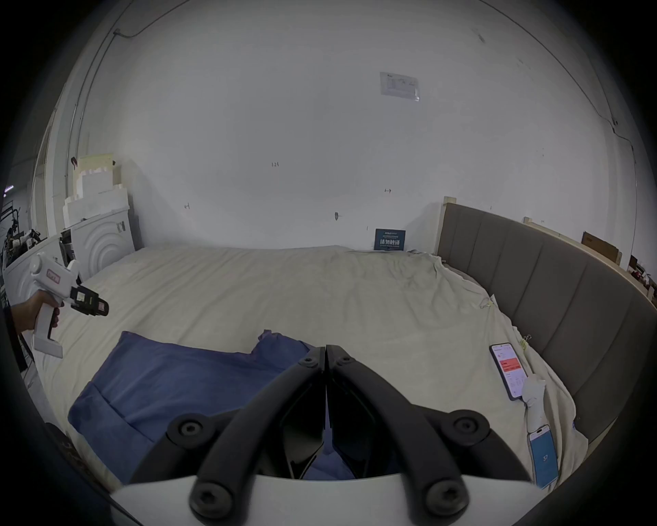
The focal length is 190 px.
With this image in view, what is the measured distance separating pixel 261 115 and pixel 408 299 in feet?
3.734

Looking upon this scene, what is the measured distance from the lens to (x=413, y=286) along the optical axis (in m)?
0.650

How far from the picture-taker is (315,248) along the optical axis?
104.5cm

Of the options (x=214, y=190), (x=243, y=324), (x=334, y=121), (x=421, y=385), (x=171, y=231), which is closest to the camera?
(x=421, y=385)

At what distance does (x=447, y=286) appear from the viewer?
0.623 meters

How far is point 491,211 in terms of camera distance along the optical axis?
3.126 feet

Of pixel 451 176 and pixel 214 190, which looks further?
pixel 214 190

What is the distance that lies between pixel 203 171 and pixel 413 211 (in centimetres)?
126.7

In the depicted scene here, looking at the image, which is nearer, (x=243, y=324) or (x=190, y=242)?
(x=243, y=324)

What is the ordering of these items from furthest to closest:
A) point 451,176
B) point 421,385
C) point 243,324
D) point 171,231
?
1. point 171,231
2. point 451,176
3. point 243,324
4. point 421,385

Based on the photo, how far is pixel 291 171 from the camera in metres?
0.948

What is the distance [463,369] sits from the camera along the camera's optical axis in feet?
1.034

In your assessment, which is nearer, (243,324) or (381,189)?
(243,324)

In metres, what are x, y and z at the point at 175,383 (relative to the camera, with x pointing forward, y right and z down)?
(0.263, -0.311, 0.243)

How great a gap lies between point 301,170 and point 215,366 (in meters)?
0.942

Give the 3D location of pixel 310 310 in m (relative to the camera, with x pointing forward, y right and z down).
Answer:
(0.534, -0.050, 0.131)

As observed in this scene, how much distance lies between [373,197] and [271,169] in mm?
570

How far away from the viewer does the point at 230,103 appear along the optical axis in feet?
2.566

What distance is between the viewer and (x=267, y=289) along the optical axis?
626 mm

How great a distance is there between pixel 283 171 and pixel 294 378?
1.053 meters

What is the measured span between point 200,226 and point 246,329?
983mm

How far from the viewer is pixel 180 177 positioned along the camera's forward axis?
37.59 inches

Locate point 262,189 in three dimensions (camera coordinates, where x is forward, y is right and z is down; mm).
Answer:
(987, -363, -408)
